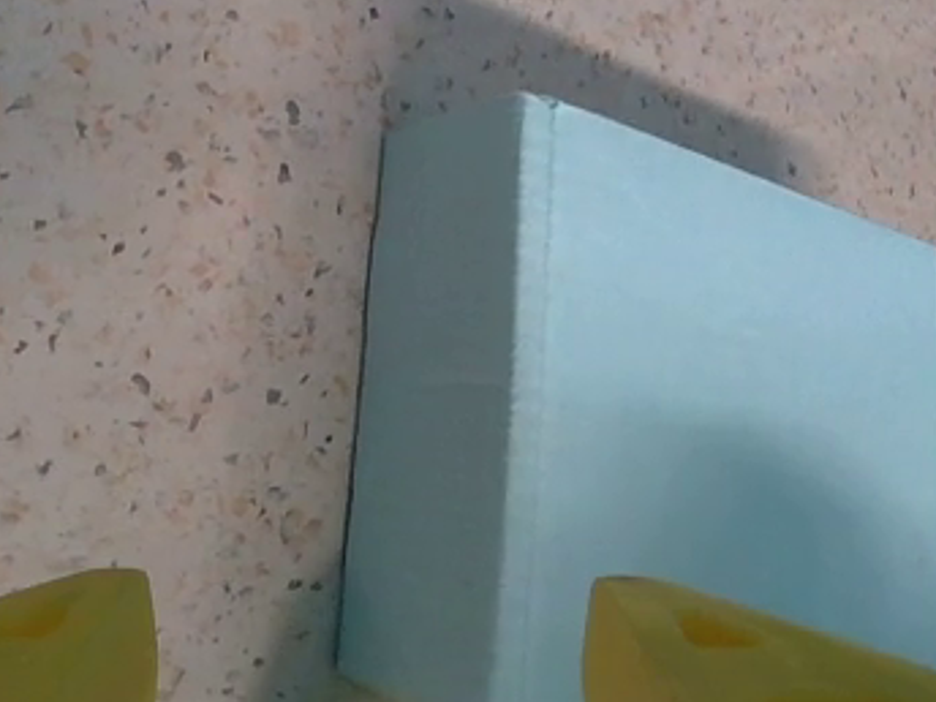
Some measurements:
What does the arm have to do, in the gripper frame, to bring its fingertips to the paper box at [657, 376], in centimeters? Right by 5.0 centimeters; down by 3.4 centimeters; forward by 9.0 centimeters
